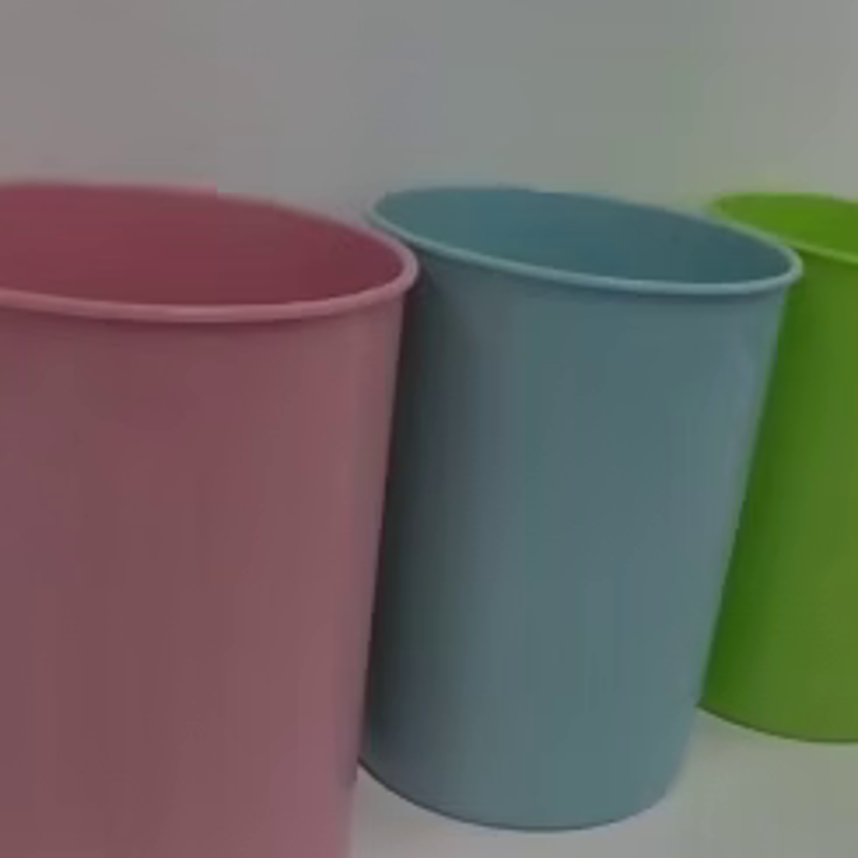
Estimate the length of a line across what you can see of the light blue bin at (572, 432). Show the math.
Real span ~ 26.4 cm
Edges: (574, 825), (587, 198)
Span in pixels = sqrt((587 - 574)**2 + (825 - 198)**2) = 627 px
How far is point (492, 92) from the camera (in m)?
0.575
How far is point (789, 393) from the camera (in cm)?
57.7
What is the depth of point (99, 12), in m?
0.472
